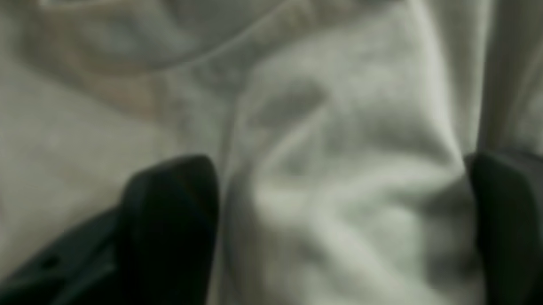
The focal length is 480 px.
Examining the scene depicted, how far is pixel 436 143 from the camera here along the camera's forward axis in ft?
0.321

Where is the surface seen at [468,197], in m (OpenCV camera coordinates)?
(0.040, 0.009, 0.092)

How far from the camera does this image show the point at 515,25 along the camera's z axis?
0.105m

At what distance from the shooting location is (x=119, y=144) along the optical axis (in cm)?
13.2

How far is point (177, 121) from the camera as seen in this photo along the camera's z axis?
5.02 inches

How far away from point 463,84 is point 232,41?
0.056m

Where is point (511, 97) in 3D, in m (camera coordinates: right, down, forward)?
(0.053, -0.012, 0.102)

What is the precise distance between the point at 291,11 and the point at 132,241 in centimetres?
6.8

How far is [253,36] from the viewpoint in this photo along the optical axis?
4.87 inches

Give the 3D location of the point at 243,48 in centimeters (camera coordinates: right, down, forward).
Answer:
(-0.6, -2.5, 12.4)

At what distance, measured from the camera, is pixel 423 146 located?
0.321ft

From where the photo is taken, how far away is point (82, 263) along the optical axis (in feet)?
0.258

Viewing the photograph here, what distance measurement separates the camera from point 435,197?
0.093 meters

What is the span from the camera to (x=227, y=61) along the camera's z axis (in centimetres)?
12.5
